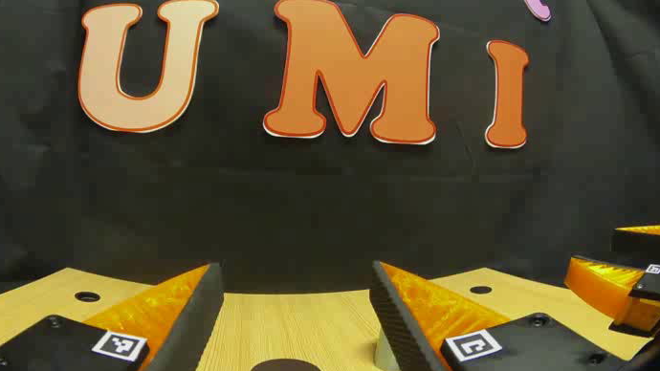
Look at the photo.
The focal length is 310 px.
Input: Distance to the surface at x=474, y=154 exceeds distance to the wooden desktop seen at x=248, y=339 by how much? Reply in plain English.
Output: The extra depth of the surface at x=474, y=154 over the wooden desktop seen at x=248, y=339 is 9.5 inches.
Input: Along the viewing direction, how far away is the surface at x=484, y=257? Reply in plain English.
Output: In camera coordinates, the surface at x=484, y=257 has a depth of 27.6 inches.
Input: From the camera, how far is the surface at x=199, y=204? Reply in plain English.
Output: Along the camera's viewing axis, the surface at x=199, y=204 is 21.6 inches out.
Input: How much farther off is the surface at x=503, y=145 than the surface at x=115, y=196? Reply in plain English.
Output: The depth of the surface at x=503, y=145 minus the depth of the surface at x=115, y=196 comes out to 5.1 inches.
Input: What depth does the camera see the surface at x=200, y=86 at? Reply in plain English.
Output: Seen from the camera, the surface at x=200, y=86 lies at a depth of 19.5 inches.
